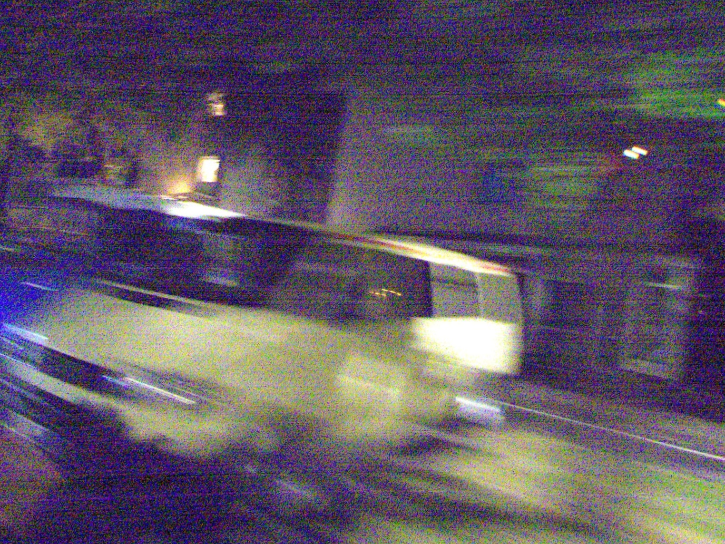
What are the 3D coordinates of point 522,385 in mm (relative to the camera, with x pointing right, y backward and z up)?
(3020, -9628, -2049)

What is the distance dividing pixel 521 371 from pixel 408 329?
28.9ft

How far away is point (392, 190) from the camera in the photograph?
1685 cm

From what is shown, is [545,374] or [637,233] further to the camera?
[545,374]

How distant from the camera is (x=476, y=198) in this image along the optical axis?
1529cm

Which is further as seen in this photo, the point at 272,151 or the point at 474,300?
the point at 272,151

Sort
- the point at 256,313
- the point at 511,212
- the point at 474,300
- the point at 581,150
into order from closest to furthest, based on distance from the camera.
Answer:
1. the point at 256,313
2. the point at 581,150
3. the point at 474,300
4. the point at 511,212

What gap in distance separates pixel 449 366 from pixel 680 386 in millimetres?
10930

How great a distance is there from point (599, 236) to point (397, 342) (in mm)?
1637

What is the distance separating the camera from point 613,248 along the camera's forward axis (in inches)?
120

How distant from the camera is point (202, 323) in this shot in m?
2.78

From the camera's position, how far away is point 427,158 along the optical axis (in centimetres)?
467

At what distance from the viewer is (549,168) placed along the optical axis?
16.3 feet

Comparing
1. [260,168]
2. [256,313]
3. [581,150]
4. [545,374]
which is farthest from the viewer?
[260,168]

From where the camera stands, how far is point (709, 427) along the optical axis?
7.91m

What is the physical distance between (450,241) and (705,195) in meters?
10.6

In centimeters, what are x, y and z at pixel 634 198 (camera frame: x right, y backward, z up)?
(158, -295, 41)

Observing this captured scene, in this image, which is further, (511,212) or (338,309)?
(511,212)

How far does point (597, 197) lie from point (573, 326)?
11.6 metres

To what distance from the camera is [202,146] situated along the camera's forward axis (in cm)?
2235

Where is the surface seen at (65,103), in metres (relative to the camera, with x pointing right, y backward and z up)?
(-6.04, -10.96, 3.30)

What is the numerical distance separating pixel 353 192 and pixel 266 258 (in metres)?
13.0

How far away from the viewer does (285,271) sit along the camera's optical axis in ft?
15.4
